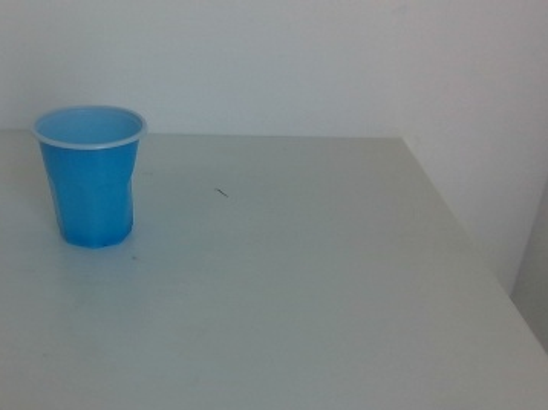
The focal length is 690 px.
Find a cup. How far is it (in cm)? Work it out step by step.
Pixel: (100, 181)
Edges: (89, 106), (89, 247)
Apparent span = 247 - 106 = 141 px
Actual span ≈ 9.3 cm
Distance from the camera = focal length × actual span / apparent span = 690 × 9.3 / 141 = 45.5 cm
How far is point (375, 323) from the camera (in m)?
0.39
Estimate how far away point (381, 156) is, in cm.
59.3
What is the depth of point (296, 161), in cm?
58.5
